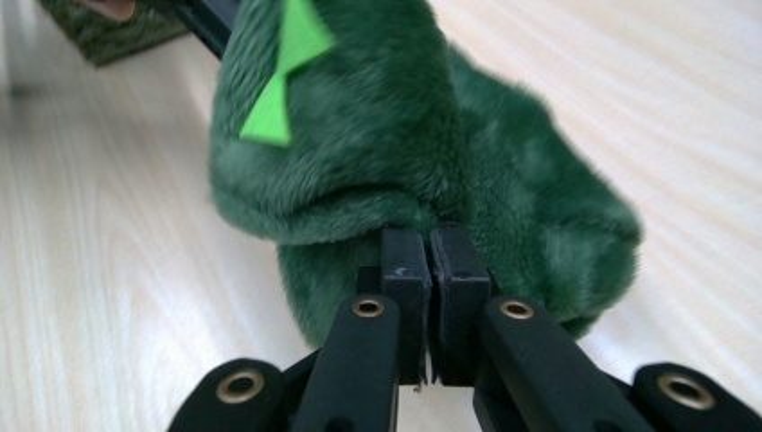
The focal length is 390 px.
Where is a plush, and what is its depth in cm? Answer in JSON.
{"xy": [425, 146], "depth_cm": 9.3}
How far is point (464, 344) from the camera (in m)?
0.08
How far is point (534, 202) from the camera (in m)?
0.11
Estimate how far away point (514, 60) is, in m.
0.26
